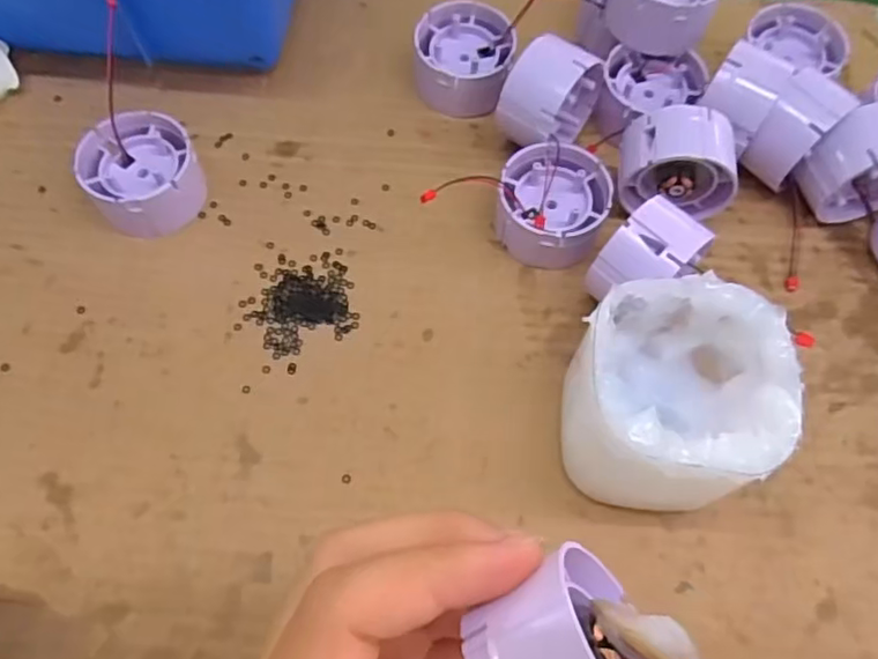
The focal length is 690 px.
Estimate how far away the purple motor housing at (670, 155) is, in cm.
29.0
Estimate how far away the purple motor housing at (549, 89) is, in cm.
30.2
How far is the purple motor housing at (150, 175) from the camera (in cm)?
29.3
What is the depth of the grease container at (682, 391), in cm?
23.5
